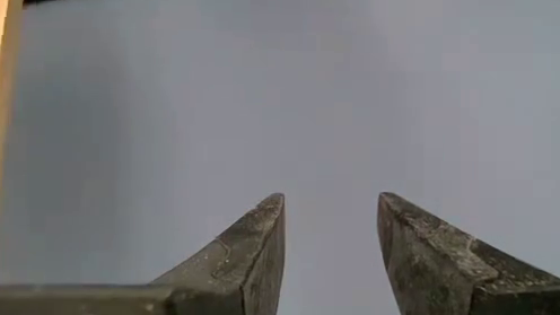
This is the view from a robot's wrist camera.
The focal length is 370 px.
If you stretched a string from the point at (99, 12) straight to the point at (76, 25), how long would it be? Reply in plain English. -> 1.1 inches
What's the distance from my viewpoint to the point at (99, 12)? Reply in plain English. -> 16.6 inches or so.
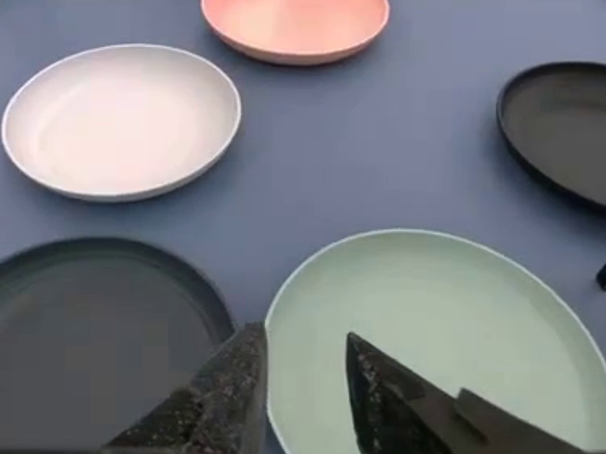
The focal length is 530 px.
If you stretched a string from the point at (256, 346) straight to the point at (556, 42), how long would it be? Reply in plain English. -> 23.5 inches
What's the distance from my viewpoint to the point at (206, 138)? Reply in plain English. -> 16.9 inches or so.
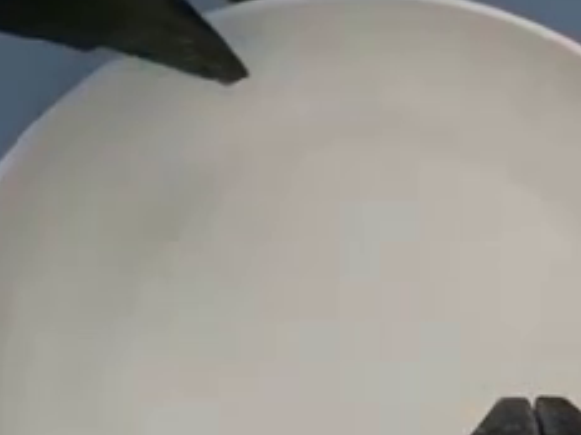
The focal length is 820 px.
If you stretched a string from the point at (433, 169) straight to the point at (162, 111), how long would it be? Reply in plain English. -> 2.8 inches
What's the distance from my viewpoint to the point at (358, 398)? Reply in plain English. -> 8.3 inches or so.
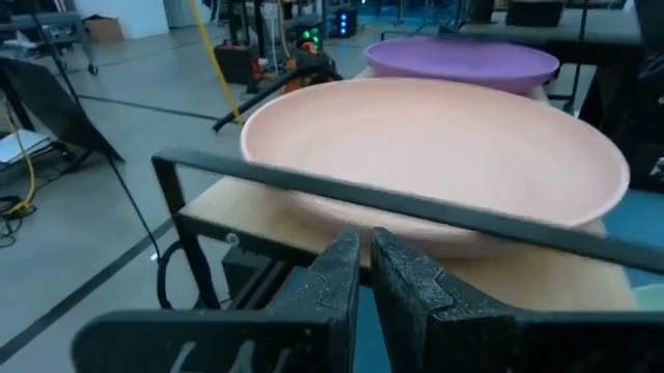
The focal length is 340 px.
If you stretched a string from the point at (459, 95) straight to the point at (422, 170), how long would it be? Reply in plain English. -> 2.6 inches
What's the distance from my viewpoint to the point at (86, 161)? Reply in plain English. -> 84.2 inches or so.
